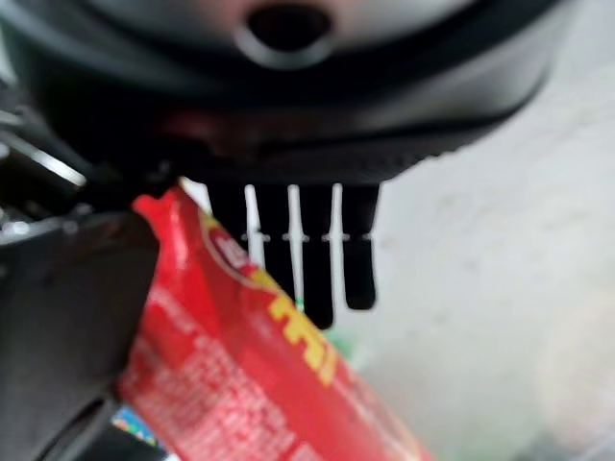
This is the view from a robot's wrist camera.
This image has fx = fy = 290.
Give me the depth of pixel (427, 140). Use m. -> 0.062
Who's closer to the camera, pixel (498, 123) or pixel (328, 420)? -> pixel (498, 123)
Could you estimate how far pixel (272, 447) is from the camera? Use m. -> 0.085
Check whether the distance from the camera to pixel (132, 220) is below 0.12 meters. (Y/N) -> Y.
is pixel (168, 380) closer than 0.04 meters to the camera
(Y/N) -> N.
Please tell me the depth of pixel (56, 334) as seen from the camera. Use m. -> 0.060
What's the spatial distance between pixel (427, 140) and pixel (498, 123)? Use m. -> 0.016
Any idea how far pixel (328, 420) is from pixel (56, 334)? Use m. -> 0.075
